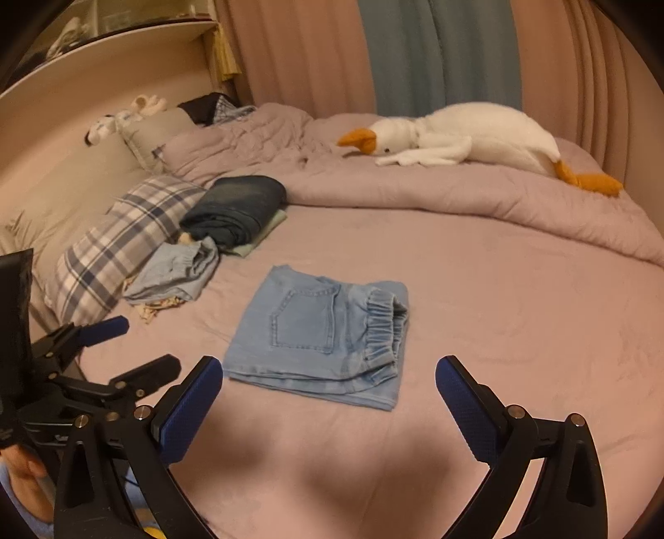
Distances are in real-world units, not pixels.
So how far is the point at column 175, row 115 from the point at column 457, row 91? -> It's about 1235 mm.
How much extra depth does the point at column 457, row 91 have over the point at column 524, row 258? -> Close to 434 mm.
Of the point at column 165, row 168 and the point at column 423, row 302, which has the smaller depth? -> I'd say the point at column 423, row 302.
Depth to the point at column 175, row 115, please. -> Depth: 755 mm.
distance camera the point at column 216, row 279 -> Close to 460 mm.
